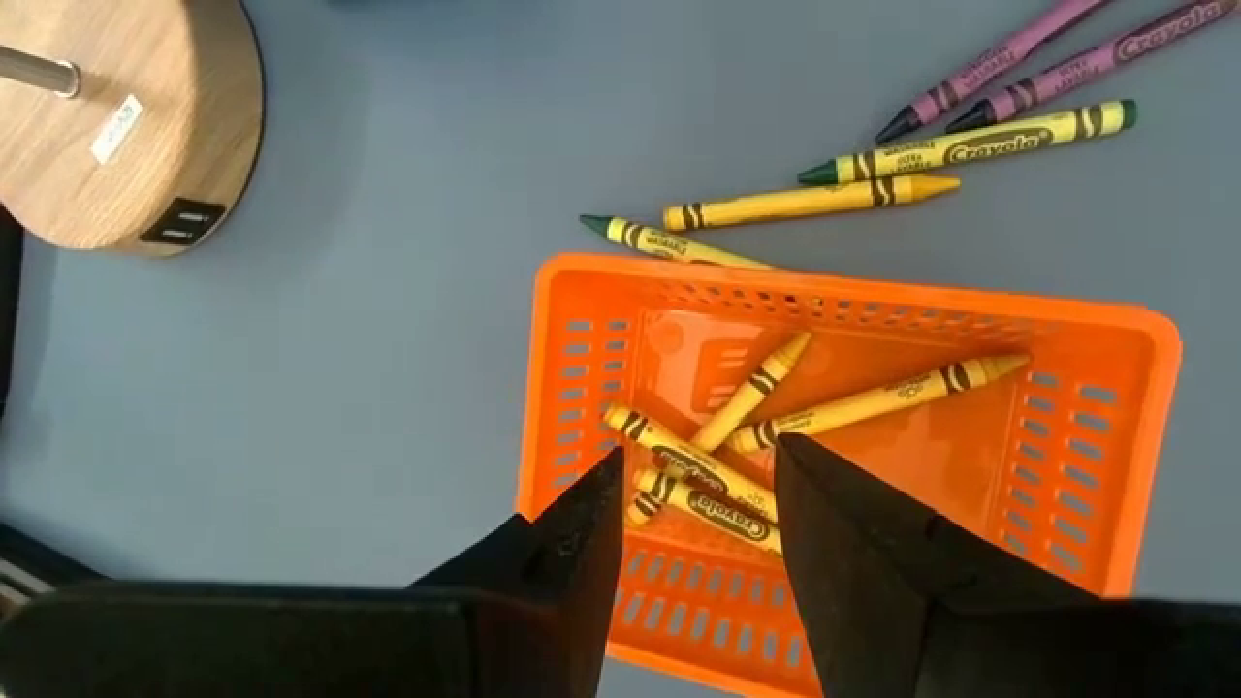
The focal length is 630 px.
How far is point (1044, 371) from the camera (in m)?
0.18
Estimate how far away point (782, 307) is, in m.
0.19
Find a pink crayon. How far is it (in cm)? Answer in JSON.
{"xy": [1110, 55], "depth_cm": 17.4}
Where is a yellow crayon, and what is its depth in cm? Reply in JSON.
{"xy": [966, 375], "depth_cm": 18.9}
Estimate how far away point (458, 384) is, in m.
0.26
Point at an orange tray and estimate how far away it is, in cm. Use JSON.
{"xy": [1028, 454], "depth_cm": 18.3}
